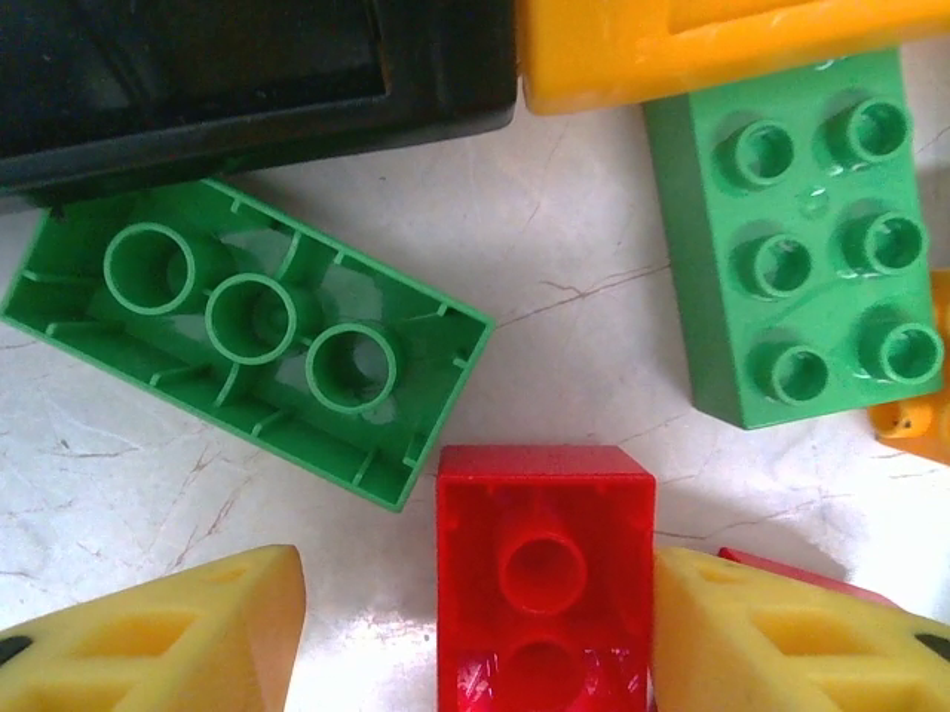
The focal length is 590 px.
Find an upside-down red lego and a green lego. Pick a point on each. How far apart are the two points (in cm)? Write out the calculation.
Upside-down red lego: at (545, 571), depth ~ 8.5 cm
Green lego: at (253, 334), depth ~ 9.9 cm
Gap across the image ~ 6.0 cm
Depth gap = 9.9 - 8.5 = 1.4 cm
Distance = sqrt(gap across the image**2 + depth gap**2) = sqrt(6.0**2 + 1.4**2) = 6.2 cm
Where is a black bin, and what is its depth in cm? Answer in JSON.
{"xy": [253, 74], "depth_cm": 6.7}
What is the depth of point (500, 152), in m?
0.10
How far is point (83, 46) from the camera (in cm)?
6.3
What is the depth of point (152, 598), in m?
0.07
